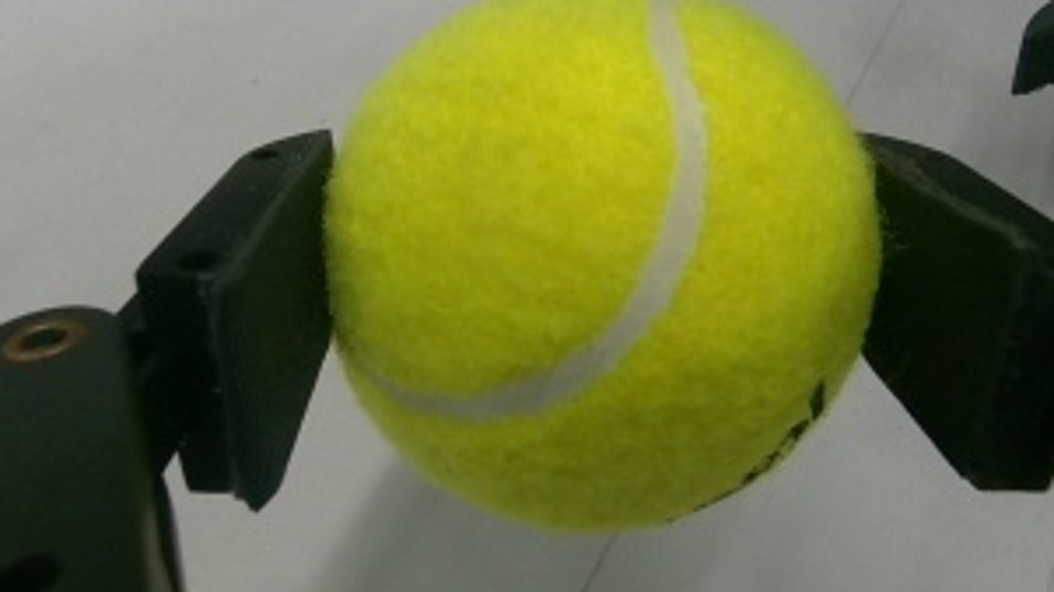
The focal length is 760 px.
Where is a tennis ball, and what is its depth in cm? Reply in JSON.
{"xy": [604, 239], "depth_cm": 7.6}
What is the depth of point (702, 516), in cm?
16.9
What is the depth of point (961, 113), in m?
0.238
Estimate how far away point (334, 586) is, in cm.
14.9
